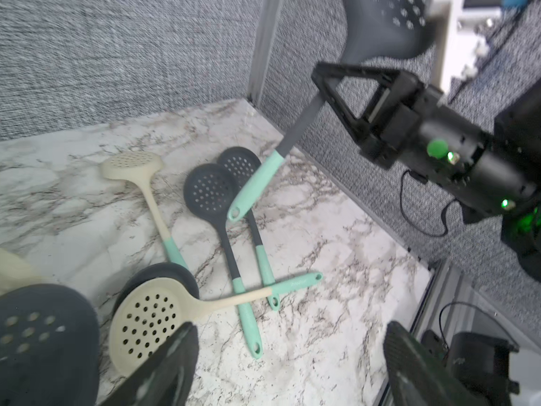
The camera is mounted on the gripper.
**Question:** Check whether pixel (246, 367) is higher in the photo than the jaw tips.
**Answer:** no

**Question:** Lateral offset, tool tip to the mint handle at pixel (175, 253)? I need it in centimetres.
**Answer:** left 17.2

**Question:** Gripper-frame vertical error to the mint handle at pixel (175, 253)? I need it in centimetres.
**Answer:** down 15.0

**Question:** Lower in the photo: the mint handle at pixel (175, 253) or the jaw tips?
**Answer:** the jaw tips

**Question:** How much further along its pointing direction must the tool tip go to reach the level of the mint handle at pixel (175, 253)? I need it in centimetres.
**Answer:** 23.0

